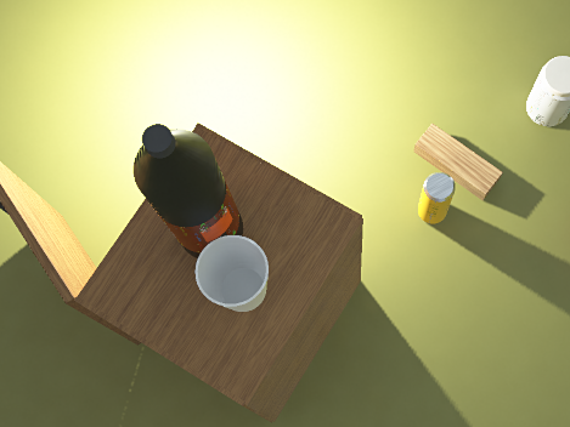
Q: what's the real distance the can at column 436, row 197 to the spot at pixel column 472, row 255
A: 0.17 m
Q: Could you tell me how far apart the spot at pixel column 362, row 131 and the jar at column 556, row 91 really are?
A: 0.36 m
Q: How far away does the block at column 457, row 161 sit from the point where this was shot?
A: 1.46 m
